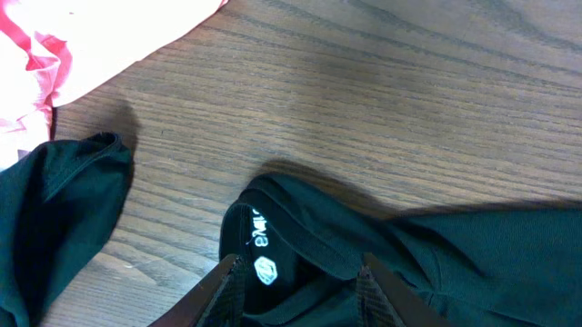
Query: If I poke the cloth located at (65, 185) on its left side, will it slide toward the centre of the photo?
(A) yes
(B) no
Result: A
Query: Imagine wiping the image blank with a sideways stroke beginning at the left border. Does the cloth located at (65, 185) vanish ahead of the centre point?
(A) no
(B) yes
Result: B
